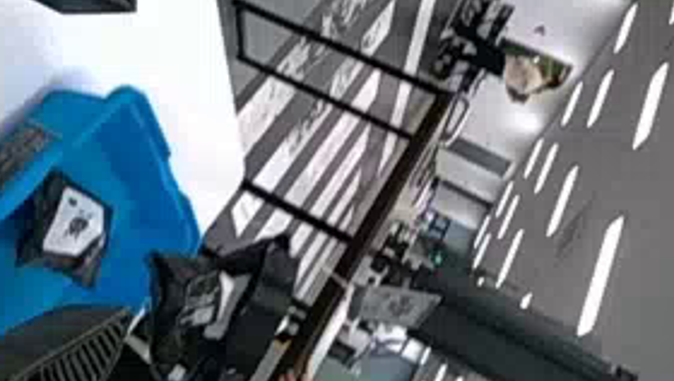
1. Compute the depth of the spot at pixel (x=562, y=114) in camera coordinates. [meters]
8.84
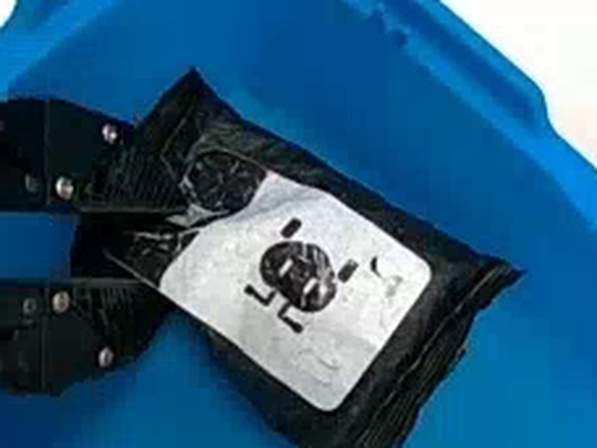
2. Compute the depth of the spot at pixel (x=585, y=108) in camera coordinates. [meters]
0.24
